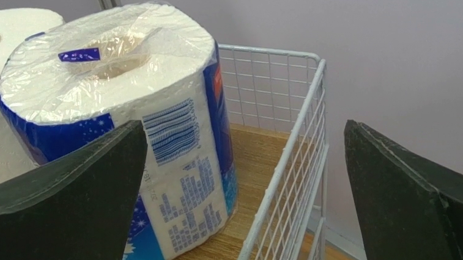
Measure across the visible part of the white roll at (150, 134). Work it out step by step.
Physical span ≈ 14.2 cm
Endpoints: (69, 22), (218, 229)
Apparent span = √((218 − 69)² + (229 − 22)²) = 255 px
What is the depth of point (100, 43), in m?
0.199
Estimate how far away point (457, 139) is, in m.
0.431
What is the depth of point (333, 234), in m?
0.673
